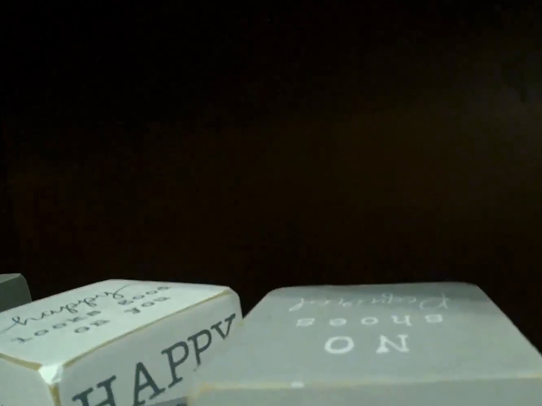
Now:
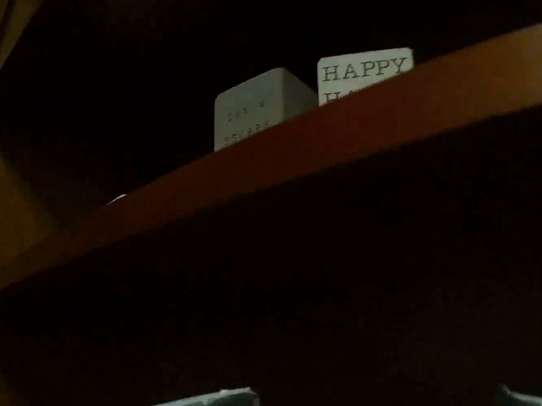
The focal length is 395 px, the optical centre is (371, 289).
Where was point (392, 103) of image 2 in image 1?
moved
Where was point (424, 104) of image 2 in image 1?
moved
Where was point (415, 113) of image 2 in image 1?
moved
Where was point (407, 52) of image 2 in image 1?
out of view
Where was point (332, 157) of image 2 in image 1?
moved
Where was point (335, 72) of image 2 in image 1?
out of view
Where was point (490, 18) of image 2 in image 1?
out of view
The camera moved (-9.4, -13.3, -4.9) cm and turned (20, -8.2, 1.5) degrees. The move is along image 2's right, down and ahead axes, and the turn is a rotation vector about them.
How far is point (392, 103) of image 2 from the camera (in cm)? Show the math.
Same point in image 1: it moved, so can't triangulate
Depth ≈ 8.7 cm
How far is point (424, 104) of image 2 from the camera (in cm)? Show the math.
Same point in image 1: it moved, so can't triangulate
Depth ≈ 8.3 cm
